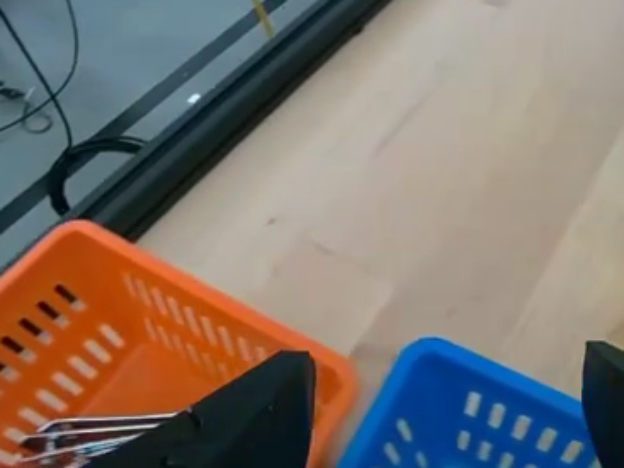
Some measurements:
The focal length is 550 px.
The spot at pixel (x=349, y=9) has a depth from the camera of 31.6 centimetres.
The spot at pixel (x=169, y=201) has a depth from the camera of 26.4 centimetres.
The spot at pixel (x=68, y=438) has a depth from the camera of 19.8 centimetres.
The spot at pixel (x=363, y=5) has a depth from the camera of 32.3 centimetres.
The spot at pixel (x=67, y=300) has a depth from the camera of 19.3 centimetres.
The spot at pixel (x=415, y=167) has a depth from the camera of 25.5 centimetres.
The camera is separated from the spot at pixel (x=5, y=160) by 166.8 centimetres.
